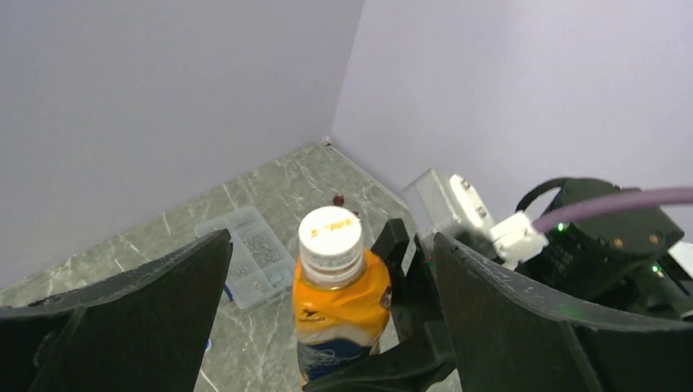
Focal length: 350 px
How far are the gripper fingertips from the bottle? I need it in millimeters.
about 40 millimeters

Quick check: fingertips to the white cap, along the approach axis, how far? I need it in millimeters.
about 7 millimeters

